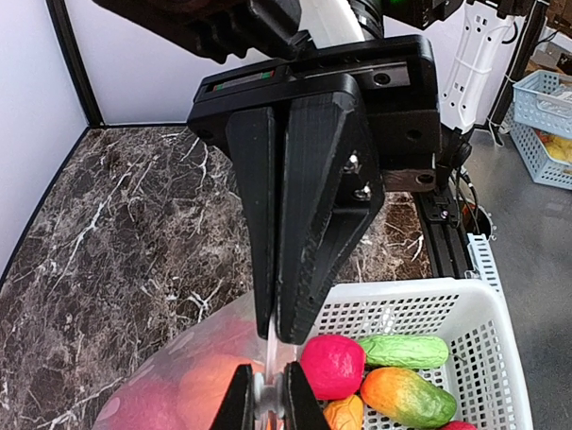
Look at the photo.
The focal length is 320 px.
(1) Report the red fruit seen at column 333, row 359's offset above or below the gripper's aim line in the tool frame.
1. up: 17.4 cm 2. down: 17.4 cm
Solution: 2.
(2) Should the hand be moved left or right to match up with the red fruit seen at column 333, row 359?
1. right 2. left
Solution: 1.
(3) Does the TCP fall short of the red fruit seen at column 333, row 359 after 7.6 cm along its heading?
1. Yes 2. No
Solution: 1.
